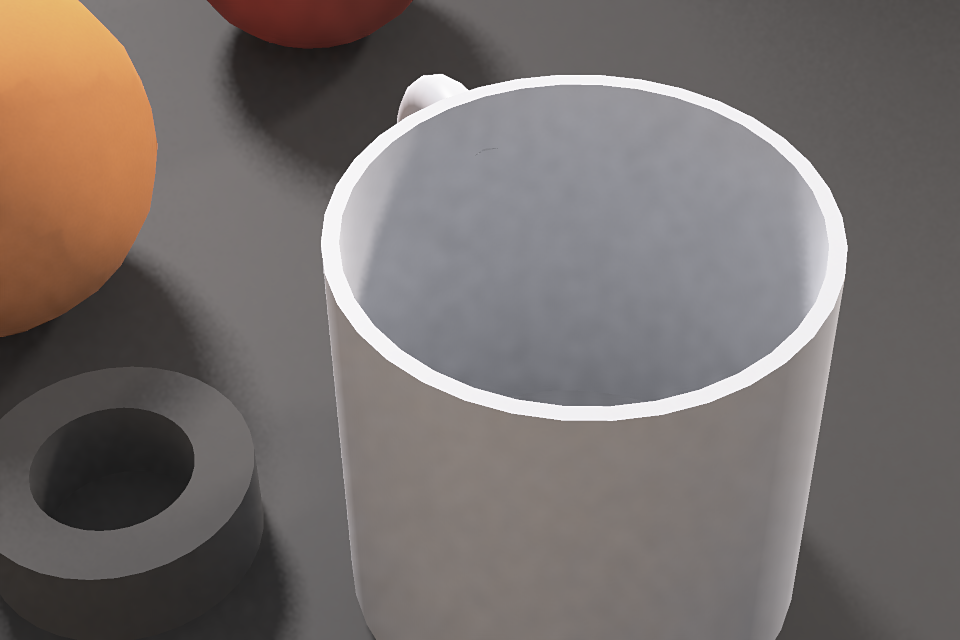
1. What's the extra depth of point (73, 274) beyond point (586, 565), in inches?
3.3
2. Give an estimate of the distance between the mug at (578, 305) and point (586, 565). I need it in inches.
3.4
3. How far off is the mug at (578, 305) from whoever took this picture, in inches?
14.8
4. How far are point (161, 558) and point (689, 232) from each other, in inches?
4.6
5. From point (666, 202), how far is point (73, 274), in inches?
4.9
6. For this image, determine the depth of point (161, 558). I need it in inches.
13.5
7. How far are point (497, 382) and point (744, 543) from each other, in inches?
3.5
